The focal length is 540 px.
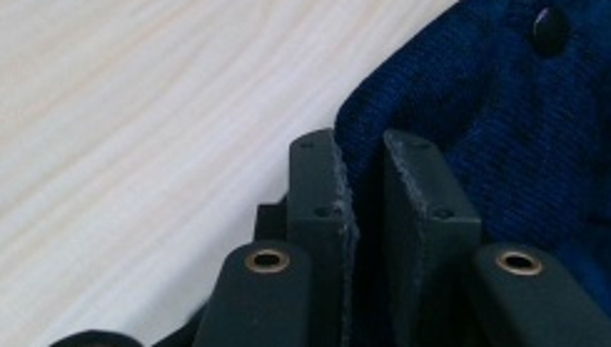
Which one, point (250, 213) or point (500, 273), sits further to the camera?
point (250, 213)

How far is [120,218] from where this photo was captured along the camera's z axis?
0.233m

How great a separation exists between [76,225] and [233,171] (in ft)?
0.230

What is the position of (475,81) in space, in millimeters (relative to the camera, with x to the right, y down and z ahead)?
(33, -18, 103)

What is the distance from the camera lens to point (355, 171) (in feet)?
0.327

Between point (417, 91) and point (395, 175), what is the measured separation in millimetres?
19

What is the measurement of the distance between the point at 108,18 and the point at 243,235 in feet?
0.518

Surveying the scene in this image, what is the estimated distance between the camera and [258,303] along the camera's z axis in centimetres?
6.4

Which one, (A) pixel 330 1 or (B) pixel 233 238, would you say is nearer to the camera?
(B) pixel 233 238

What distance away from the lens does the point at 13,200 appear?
23.8cm

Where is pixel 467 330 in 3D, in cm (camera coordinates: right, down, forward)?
(2.2, 2.1, 7.4)

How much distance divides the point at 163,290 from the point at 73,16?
0.176 metres

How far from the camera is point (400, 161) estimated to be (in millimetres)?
89

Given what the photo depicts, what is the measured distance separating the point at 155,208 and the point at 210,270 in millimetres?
39

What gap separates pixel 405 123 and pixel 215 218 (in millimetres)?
147

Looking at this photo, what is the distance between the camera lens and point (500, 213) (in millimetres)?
100

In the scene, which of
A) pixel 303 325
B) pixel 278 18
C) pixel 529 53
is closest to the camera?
pixel 303 325

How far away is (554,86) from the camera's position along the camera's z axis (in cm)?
12.9

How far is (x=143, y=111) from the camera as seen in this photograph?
0.265 metres

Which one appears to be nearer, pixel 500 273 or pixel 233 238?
pixel 500 273

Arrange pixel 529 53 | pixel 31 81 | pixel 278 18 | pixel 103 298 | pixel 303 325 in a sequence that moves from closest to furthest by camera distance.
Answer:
pixel 303 325
pixel 529 53
pixel 103 298
pixel 31 81
pixel 278 18

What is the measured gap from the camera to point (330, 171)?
90 millimetres

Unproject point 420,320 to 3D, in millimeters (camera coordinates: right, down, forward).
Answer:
(16, 21, 78)
